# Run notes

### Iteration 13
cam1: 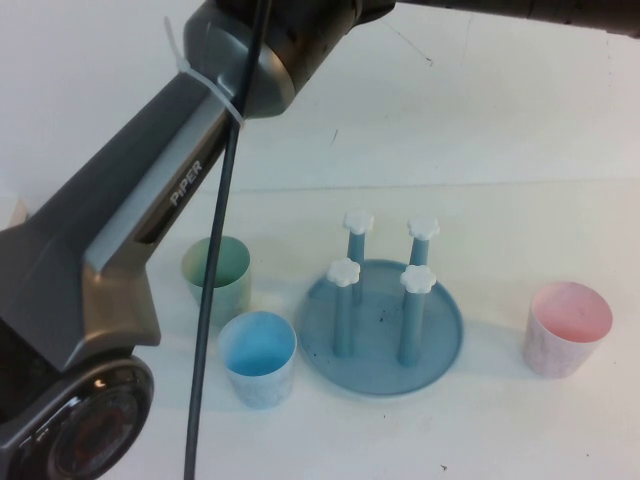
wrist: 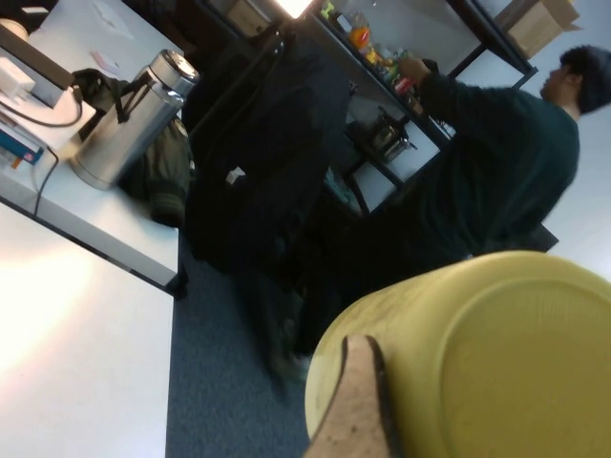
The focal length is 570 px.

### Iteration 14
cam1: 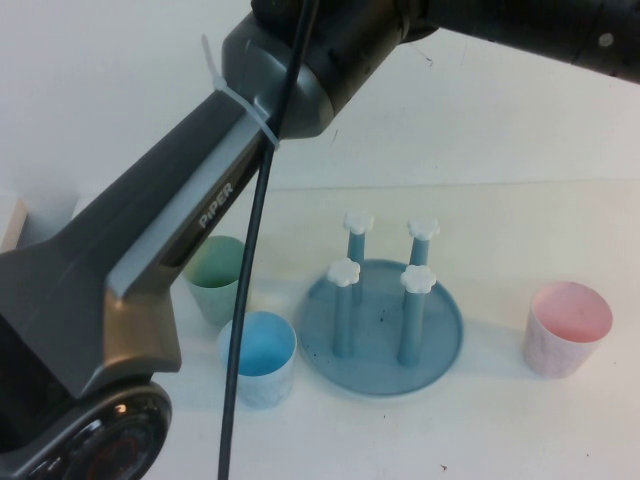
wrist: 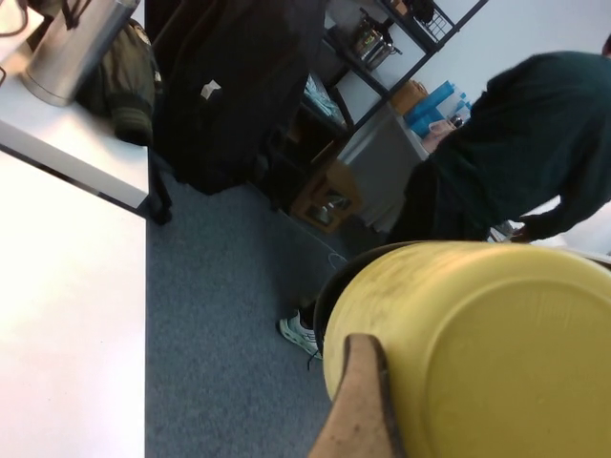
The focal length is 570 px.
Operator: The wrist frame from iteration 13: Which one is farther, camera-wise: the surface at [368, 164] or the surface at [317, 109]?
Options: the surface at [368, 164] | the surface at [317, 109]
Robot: the surface at [368, 164]
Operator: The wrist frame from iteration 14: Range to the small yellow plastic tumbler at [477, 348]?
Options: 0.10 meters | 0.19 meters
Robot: 0.10 meters
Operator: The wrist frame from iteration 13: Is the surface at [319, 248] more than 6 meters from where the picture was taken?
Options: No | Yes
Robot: No
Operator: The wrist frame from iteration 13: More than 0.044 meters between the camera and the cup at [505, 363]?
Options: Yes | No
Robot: Yes
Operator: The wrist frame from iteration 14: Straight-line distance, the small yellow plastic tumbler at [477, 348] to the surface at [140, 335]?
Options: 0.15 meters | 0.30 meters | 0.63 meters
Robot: 0.63 meters
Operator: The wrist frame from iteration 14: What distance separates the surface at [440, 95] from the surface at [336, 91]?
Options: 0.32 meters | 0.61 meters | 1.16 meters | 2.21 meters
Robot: 0.61 meters
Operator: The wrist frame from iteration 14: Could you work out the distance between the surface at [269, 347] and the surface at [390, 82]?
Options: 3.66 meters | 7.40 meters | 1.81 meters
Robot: 1.81 meters
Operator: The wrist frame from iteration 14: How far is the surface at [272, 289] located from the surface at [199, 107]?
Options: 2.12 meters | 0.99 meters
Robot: 0.99 meters
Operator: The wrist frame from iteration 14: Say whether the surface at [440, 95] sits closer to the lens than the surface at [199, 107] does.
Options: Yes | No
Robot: No
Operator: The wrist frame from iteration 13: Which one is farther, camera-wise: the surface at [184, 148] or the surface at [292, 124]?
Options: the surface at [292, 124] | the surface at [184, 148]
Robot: the surface at [292, 124]
